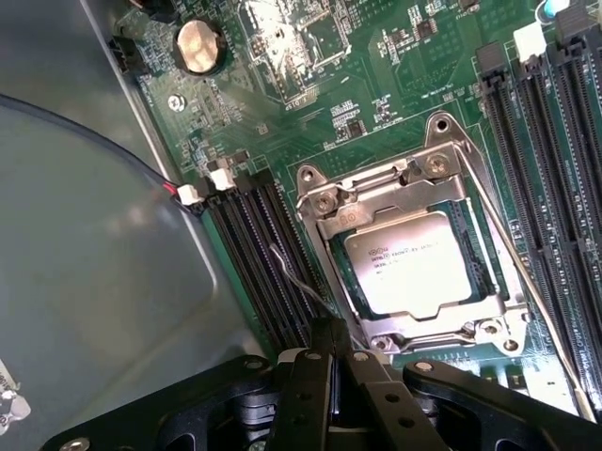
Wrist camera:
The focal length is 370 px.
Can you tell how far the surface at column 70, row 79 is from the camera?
0.15 m
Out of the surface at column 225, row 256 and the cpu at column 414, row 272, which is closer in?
the cpu at column 414, row 272
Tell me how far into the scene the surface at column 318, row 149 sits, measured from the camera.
0.16 m
